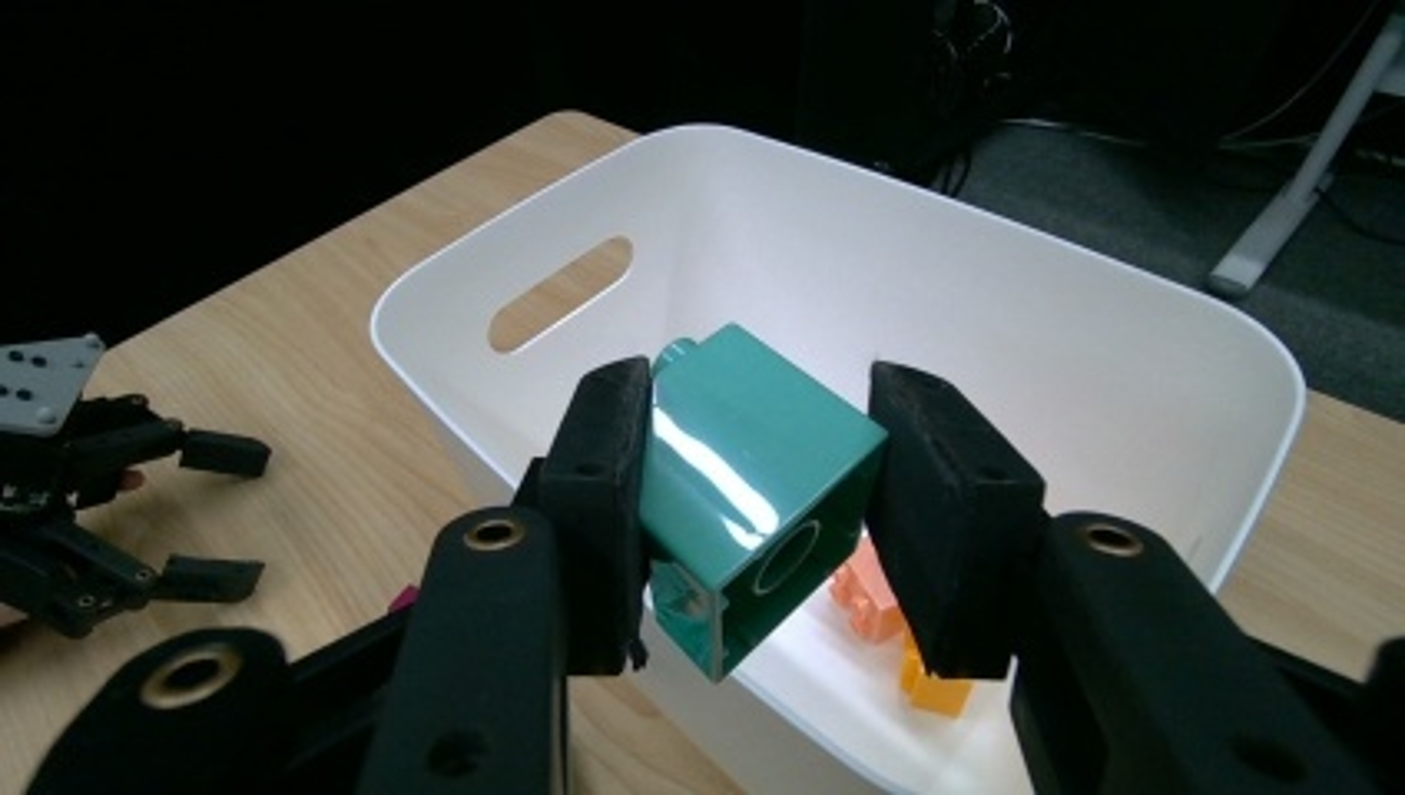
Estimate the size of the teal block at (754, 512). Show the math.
Real size ≈ 3.3 cm
Edges: (653, 411), (824, 582)
Size in pixels = √((824 − 653)² + (582 − 411)²) = 242 px
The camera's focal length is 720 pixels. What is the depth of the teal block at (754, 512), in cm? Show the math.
Depth = focal length × real size ÷ size in pixels = 720 × 3.3 ÷ 242 = 9.8 cm
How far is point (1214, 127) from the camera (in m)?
1.310
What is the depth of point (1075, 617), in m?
0.063
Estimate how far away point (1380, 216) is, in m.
1.442
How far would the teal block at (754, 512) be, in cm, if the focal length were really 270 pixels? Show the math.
Depth = focal length × real size ÷ size in pixels = 270 × 3.3 ÷ 242 = 3.7 cm
